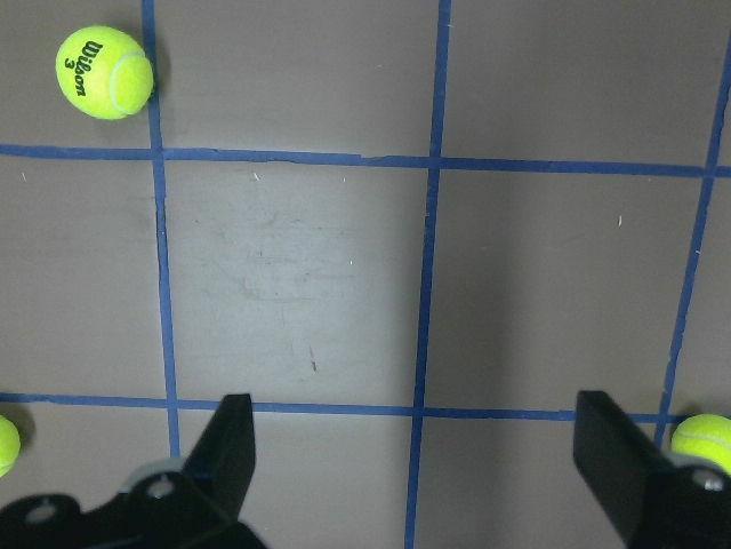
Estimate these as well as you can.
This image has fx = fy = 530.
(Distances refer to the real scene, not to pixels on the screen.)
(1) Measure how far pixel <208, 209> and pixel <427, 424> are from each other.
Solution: roughly 11.5 inches
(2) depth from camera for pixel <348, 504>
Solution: roughly 21.7 inches
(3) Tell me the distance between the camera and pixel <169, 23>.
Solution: roughly 17.2 inches
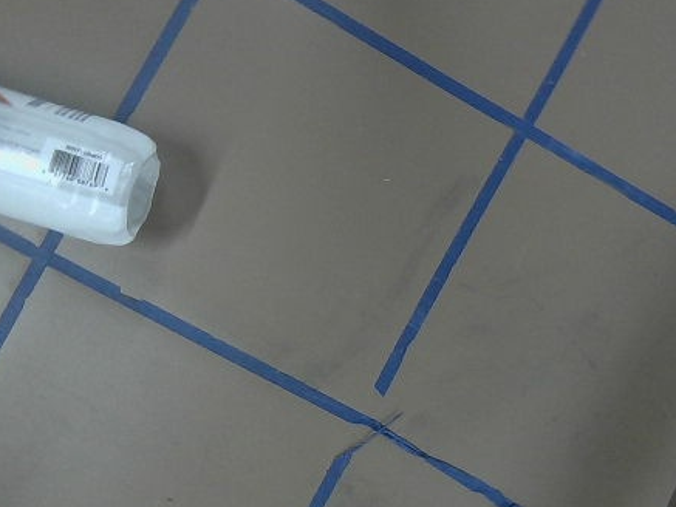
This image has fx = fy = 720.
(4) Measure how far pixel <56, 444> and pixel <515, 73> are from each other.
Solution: roughly 16.2 inches
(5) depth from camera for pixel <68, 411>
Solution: roughly 19.5 inches
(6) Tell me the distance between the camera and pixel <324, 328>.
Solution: roughly 19.8 inches
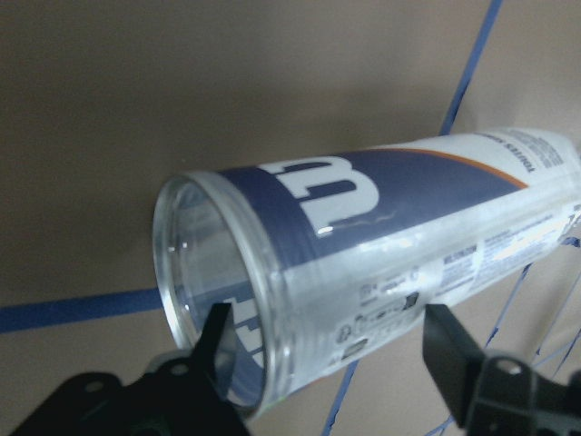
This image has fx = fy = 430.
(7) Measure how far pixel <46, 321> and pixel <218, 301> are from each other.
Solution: roughly 2.4 inches
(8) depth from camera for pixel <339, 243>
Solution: roughly 4.6 inches
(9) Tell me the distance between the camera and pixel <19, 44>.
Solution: roughly 4.2 inches
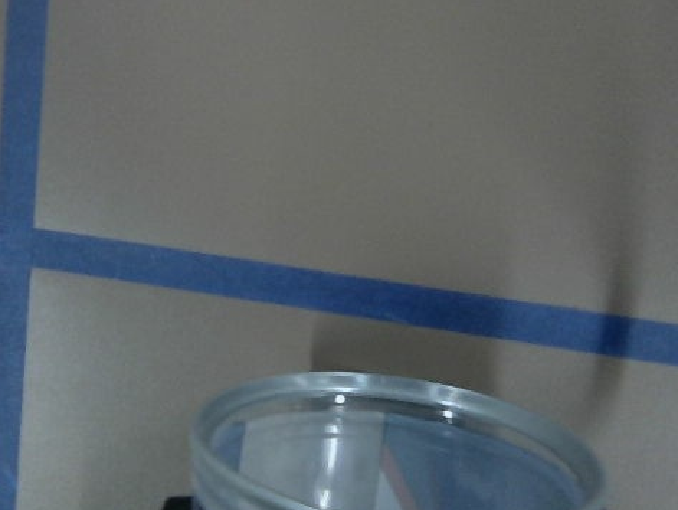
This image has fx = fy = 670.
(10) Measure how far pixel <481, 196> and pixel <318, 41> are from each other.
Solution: roughly 2.1 inches
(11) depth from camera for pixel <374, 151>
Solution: roughly 6.4 inches
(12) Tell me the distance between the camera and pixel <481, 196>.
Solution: roughly 6.4 inches
